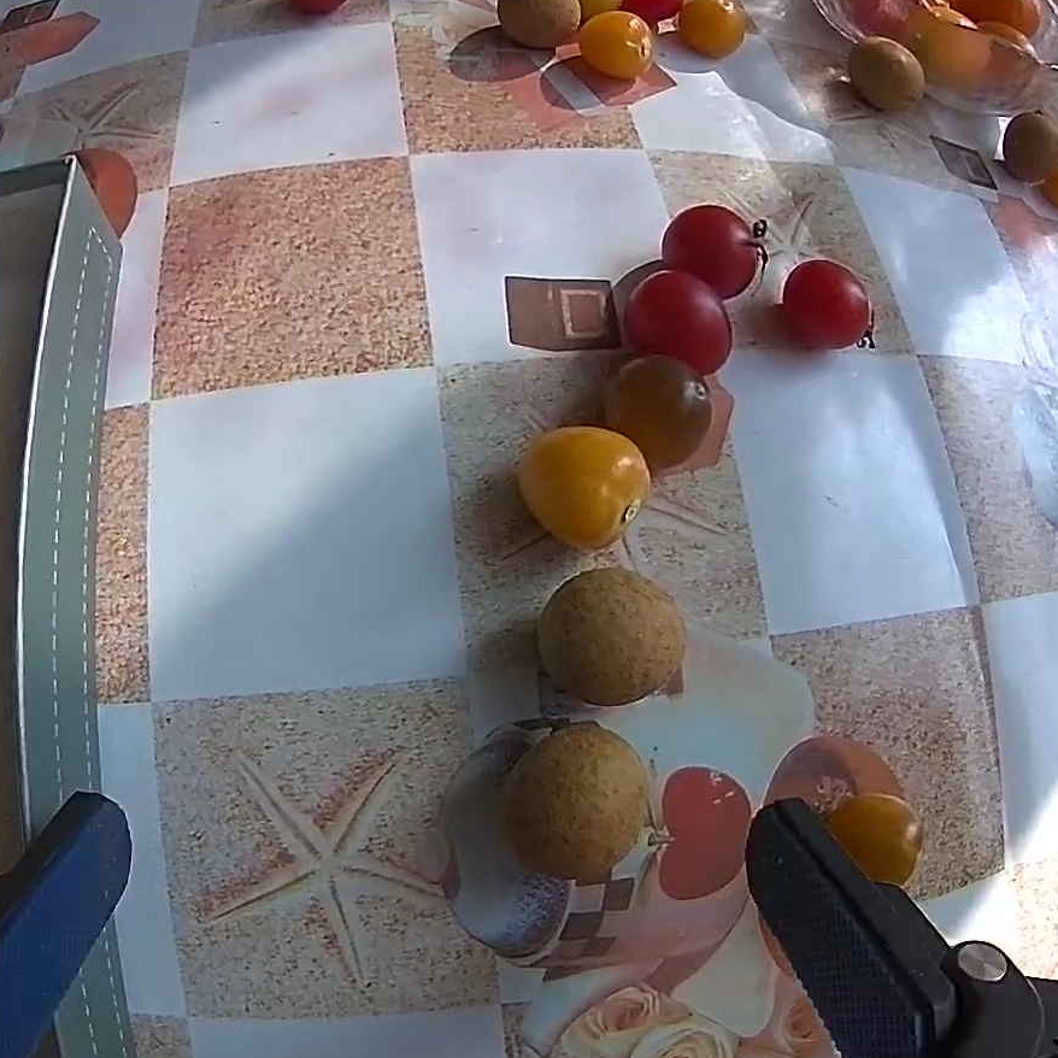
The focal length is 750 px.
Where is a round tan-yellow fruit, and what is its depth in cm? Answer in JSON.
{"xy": [610, 629], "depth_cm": 12.2}
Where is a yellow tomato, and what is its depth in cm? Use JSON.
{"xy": [583, 477], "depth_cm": 13.1}
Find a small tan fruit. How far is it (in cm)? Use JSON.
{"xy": [536, 10], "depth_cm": 16.5}
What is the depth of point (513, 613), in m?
0.146
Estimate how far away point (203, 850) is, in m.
0.135
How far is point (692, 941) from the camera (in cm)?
13.1
